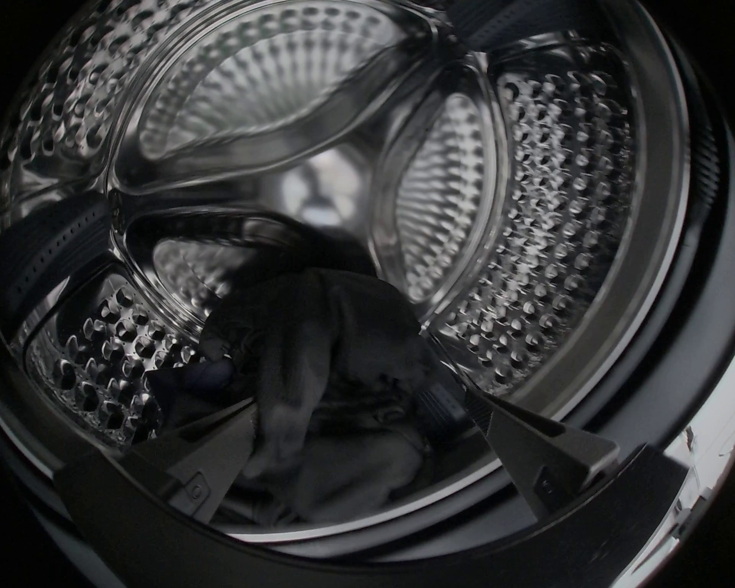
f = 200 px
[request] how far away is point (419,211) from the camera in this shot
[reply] 21.3 centimeters
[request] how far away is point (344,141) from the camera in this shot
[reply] 14.2 centimeters
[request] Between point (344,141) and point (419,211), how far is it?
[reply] 11.2 centimeters
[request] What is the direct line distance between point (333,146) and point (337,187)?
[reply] 3.6 centimeters
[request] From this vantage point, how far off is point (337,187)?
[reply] 16.4 centimeters
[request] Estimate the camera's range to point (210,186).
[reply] 13.6 centimeters
